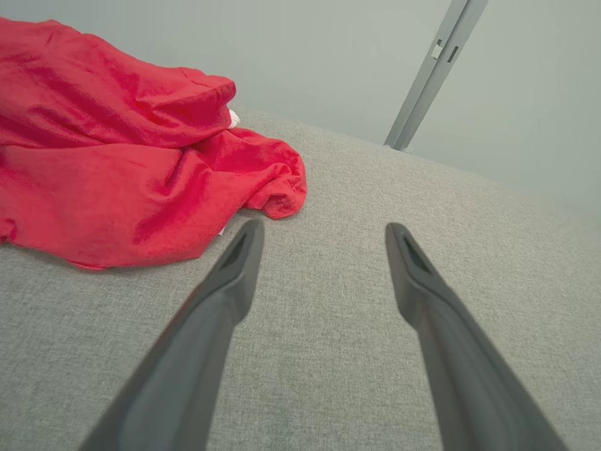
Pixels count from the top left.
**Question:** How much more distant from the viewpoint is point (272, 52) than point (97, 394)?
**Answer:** 39.1 centimeters.

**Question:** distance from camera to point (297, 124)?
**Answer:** 39.8 centimeters.

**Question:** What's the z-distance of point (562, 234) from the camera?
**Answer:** 37.3 centimeters.

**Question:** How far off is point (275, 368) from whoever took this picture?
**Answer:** 16.9 centimeters.

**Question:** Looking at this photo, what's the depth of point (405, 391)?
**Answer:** 18.0 centimeters.

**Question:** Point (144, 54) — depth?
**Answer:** 50.3 centimeters.

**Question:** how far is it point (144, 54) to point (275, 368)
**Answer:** 55.3 centimeters.

